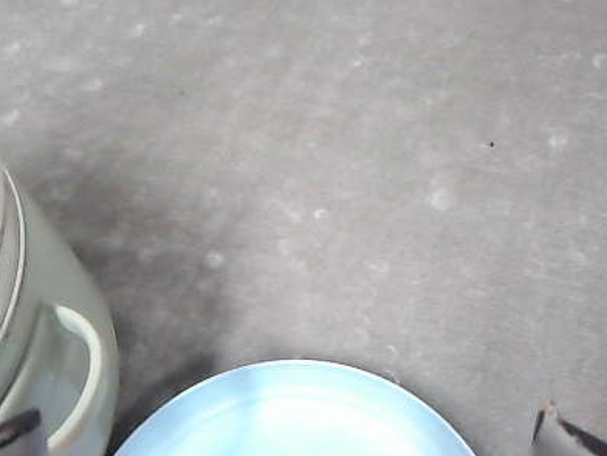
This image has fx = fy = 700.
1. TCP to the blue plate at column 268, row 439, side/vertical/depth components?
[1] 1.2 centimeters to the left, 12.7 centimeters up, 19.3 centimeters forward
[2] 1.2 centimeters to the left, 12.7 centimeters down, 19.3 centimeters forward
2
